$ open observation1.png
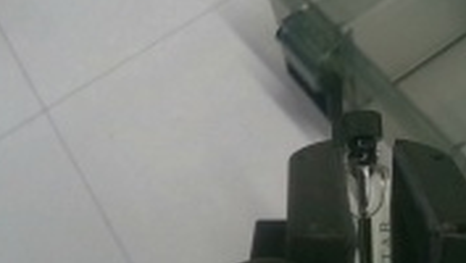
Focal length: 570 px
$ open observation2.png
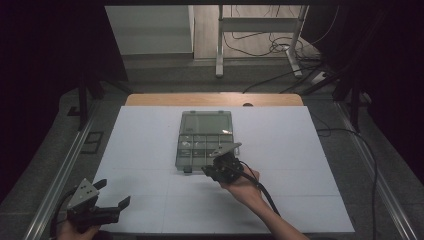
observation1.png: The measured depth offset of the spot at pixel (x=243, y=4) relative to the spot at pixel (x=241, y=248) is 5 centimetres.
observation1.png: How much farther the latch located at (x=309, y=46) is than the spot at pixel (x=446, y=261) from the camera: 10 centimetres.
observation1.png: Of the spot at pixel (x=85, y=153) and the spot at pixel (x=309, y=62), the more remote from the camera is the spot at pixel (x=85, y=153).
